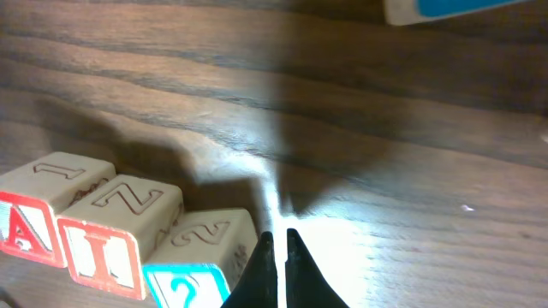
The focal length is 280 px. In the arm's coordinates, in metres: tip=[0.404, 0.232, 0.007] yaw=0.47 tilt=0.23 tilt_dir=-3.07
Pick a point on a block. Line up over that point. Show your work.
Block: at (46, 185)
Where the gripper would land: (279, 228)
Error right in the image ≈ -0.078 m
Error up in the image ≈ 0.022 m
Image right, in the arm's axes = (cos(yaw), sin(yaw)) = (cos(0.47), sin(0.47)) = (0.892, 0.453)
Image up, in the arm's axes = (-sin(yaw), cos(yaw)) = (-0.453, 0.892)
Move = error right × image right + error up × image up = -0.078 × (0.892, 0.453) + 0.022 × (-0.453, 0.892) = (-0.080, -0.016) m
Target = tip + move = (0.404, 0.232) + (-0.080, -0.016) = (0.324, 0.216) m
Distance to move = √((-0.080)² + (-0.016)²) = 0.082 m
Lined up already (within 0.02 m)? 0.082 ≥ 0.02, so no
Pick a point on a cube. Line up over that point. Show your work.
Cube: at (194, 266)
Where the gripper would land: (279, 228)
Error right in the image ≈ -0.021 m
Error up in the image ≈ 0.003 m
Image right, in the arm's axes = (cos(yaw), sin(yaw)) = (cos(0.47), sin(0.47)) = (0.892, 0.453)
Image up, in the arm's axes = (-sin(yaw), cos(yaw)) = (-0.453, 0.892)
Move = error right × image right + error up × image up = -0.021 × (0.892, 0.453) + 0.003 × (-0.453, 0.892) = (-0.020, -0.007) m
Target = tip + move = (0.404, 0.232) + (-0.020, -0.007) = (0.384, 0.225) m
Distance to move = √((-0.020)² + (-0.007)²) = 0.021 m
Lined up already (within 0.02 m)? 0.021 ≥ 0.02, so no
